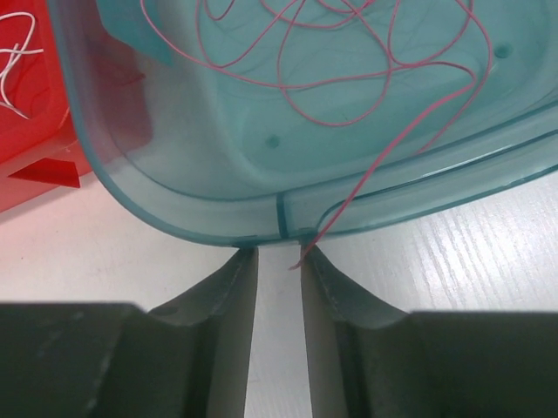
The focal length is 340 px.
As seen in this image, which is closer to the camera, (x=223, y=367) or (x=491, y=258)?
(x=223, y=367)

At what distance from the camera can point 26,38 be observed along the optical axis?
0.899ft

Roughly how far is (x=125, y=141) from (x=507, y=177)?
0.147m

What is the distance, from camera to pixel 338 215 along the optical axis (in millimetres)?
111

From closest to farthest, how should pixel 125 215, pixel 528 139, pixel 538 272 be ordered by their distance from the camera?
pixel 528 139
pixel 538 272
pixel 125 215

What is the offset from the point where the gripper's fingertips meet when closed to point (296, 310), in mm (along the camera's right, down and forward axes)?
(11, 38, 46)

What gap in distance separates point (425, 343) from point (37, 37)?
1.150 feet

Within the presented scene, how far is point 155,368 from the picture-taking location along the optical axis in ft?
0.129

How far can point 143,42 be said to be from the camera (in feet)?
0.637

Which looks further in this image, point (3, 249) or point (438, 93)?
point (3, 249)

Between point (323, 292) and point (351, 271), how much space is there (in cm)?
10.4

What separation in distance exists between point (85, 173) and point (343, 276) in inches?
8.57

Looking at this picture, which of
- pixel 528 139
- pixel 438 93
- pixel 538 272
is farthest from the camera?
pixel 438 93

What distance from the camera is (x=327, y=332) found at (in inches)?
2.60

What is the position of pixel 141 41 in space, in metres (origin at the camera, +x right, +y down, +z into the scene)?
(-0.079, -0.098, 0.192)

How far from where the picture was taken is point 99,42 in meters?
0.163

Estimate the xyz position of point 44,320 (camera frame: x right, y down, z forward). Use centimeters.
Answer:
(-2.3, 1.0, 3.2)

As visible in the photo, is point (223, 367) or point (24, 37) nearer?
point (223, 367)

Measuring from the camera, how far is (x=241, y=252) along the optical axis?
127 mm

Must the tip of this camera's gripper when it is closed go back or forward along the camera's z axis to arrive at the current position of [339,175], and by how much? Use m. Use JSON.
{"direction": "forward", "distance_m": 0.046}

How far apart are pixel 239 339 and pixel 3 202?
25.4cm

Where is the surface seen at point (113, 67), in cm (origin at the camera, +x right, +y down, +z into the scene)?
(-8.3, -7.3, 16.8)

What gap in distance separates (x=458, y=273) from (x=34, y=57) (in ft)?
1.114

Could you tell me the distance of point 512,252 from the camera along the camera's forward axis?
0.168m

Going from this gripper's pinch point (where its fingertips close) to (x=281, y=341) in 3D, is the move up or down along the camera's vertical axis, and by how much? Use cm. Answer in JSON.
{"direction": "down", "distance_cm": 5.7}

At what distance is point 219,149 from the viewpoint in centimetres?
21.5

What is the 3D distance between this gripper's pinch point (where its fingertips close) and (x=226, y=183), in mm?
74
